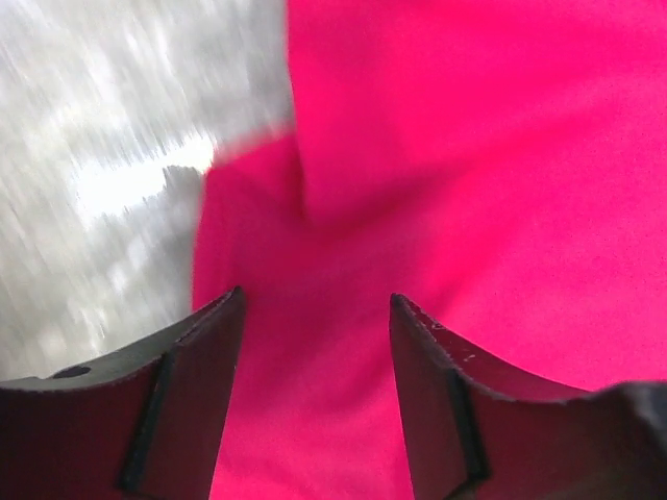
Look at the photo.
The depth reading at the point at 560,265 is 16.8 cm.
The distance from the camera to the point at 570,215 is 16.2 cm.
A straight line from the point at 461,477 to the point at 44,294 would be 14.7 cm long.
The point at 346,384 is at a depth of 16.7 cm.
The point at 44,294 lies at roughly 14.3 cm from the camera.
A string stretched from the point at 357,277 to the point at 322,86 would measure 6.9 cm.
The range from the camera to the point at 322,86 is 13.6 cm.
